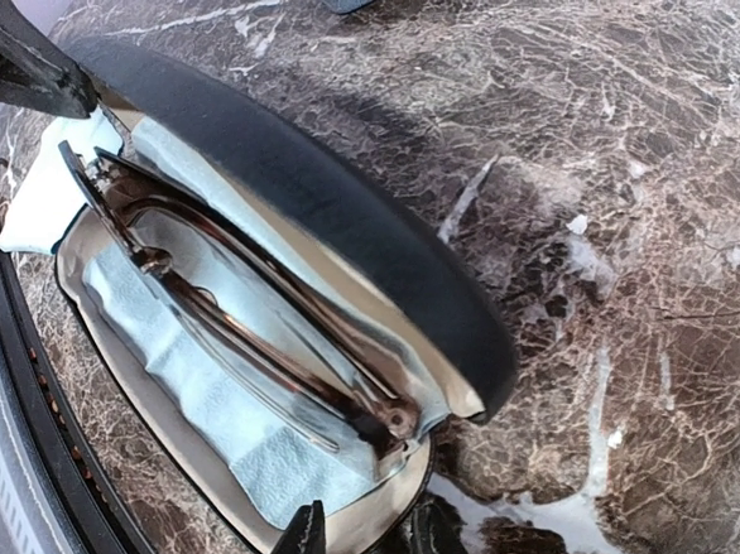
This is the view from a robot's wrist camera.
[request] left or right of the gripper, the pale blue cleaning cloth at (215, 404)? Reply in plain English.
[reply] To center on the pale blue cleaning cloth at (215, 404), the arm must translate left.
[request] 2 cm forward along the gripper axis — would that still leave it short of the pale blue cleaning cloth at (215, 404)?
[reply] Yes.
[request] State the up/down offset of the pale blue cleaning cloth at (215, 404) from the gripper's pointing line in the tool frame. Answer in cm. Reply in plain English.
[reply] The TCP, moving up or down in the tool frame to center on the pale blue cleaning cloth at (215, 404), needs to go 0.7 cm up.
